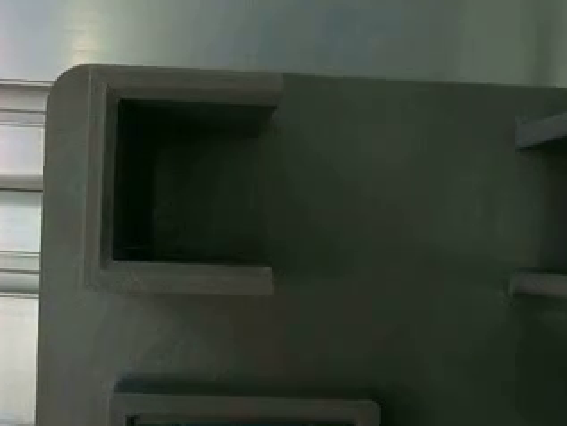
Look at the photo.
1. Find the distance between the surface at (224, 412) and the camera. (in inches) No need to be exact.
Its depth is about 6 inches.
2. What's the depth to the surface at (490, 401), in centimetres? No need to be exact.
The surface at (490, 401) sits about 17 centimetres away.
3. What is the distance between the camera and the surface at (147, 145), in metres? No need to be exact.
It's about 0.15 metres away.
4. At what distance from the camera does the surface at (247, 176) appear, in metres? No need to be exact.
It's 0.16 metres away.
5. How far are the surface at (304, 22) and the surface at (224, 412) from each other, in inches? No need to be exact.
The distance is about 4 inches.
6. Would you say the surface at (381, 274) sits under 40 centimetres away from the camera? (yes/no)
Yes.
